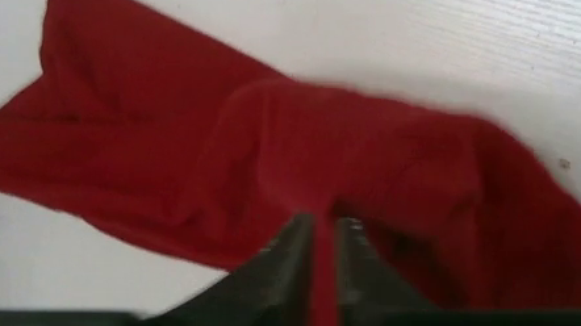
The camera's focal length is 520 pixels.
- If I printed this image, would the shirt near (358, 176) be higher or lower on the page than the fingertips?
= higher
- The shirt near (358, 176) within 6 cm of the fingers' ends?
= no
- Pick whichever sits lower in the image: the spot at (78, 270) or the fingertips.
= the spot at (78, 270)
